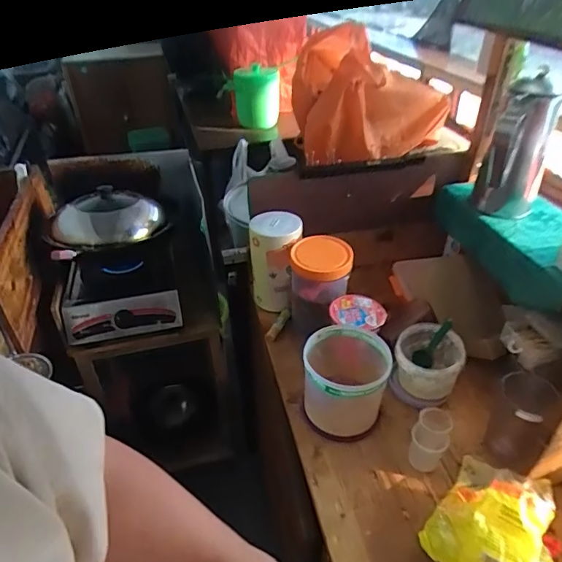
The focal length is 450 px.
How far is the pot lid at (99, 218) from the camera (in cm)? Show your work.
Edges: (46, 237), (166, 221)
Actual size ~ 31.9 cm
Size in pixels = sqrt((166 - 46)**2 + (237 - 221)**2) = 121 px
Depth = focal length * actual size / size in pixels = 450 * 31.9 / 121 = 118.6 cm
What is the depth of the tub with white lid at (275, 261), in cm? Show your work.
Edges: (275, 210), (275, 313)
Actual size ~ 23.0 cm
Size in pixels = 313 - 210 = 103 px
Depth = focal length * actual size / size in pixels = 450 * 23.0 / 103 = 100.5 cm
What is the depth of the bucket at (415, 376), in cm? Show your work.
Edges: (426, 322), (426, 407)
Actual size ~ 15.6 cm
Size in pixels = 407 - 322 = 85 px
Depth = focal length * actual size / size in pixels = 450 * 15.6 / 85 = 82.6 cm
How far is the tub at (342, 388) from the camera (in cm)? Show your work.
Edges: (347, 325), (347, 438)
Actual size ~ 19.7 cm
Size in pixels = 438 - 325 = 113 px
Depth = focal length * actual size / size in pixels = 450 * 19.7 / 113 = 78.5 cm
